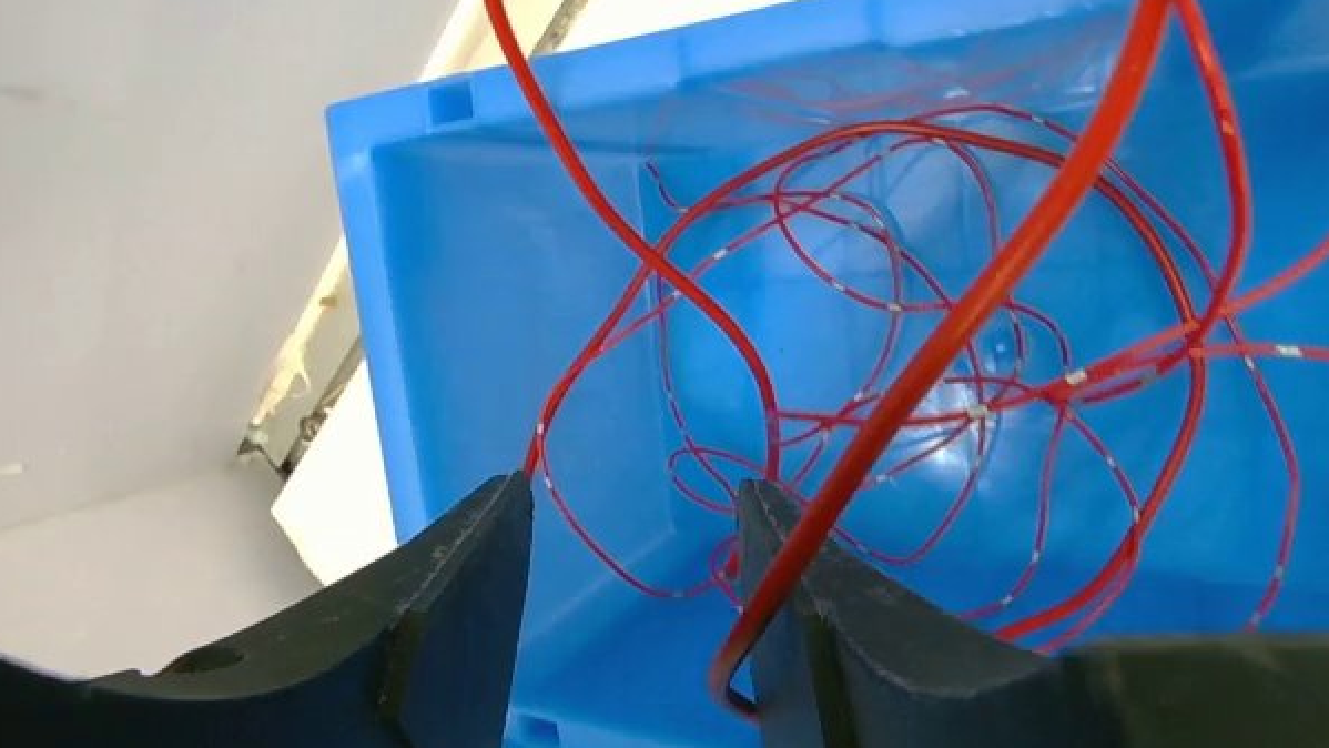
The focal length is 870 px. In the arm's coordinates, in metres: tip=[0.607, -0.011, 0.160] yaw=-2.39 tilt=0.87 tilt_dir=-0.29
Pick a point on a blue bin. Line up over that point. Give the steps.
Blue bin: pixel (489, 271)
Going straight down, the gripper lands at: (867, 387)
Error right in the image ≈ -0.071 m
Error up in the image ≈ 0.035 m
Image right, in the arm's axes = (cos(yaw), sin(yaw)) = (cos(-2.39), sin(-2.39)) = (-0.731, -0.683)
Image up, in the arm's axes = (-sin(yaw), cos(yaw)) = (0.683, -0.731)
Move = error right · image right + error up · image up = -0.071 · (-0.731, -0.683) + 0.035 · (0.683, -0.731) = (0.076, 0.023) m
Target = tip + move = (0.607, -0.011) + (0.076, 0.023) = (0.683, 0.012) m
Length of the move = √(0.076² + 0.023²) = 0.079 m
Lined up before moving (within 0.02 m)? 0.079 ≥ 0.02, so no
